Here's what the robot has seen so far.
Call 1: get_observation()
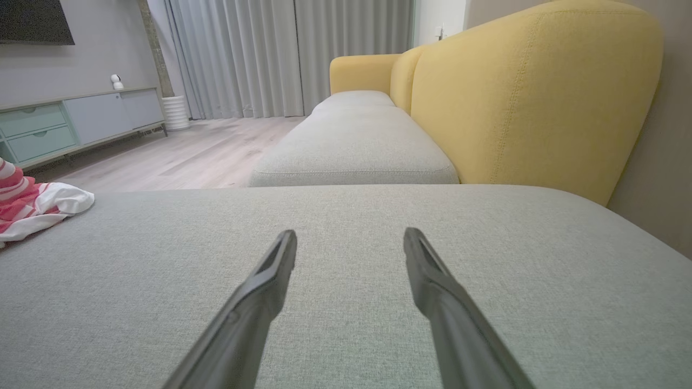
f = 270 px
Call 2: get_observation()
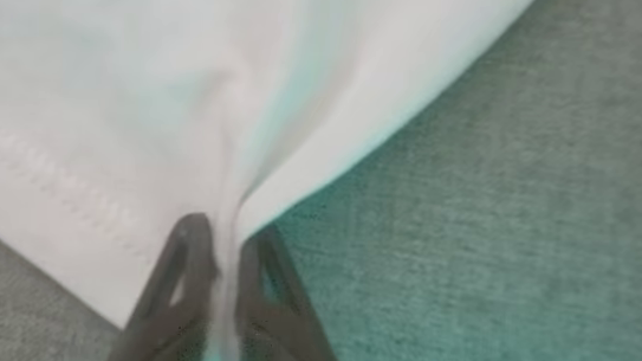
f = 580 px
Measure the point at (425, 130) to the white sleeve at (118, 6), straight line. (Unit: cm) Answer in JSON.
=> {"result_cm": 6.3}
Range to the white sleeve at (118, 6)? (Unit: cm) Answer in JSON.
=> {"result_cm": 10.7}
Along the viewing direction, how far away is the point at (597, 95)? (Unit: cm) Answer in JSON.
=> {"result_cm": 11.8}
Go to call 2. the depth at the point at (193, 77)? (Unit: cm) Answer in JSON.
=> {"result_cm": 10.5}
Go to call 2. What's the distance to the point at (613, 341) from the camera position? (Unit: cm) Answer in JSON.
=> {"result_cm": 10.6}
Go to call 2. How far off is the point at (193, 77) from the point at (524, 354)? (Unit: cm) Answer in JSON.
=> {"result_cm": 7.4}
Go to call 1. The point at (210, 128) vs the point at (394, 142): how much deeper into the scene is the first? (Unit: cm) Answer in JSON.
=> {"result_cm": 234.2}
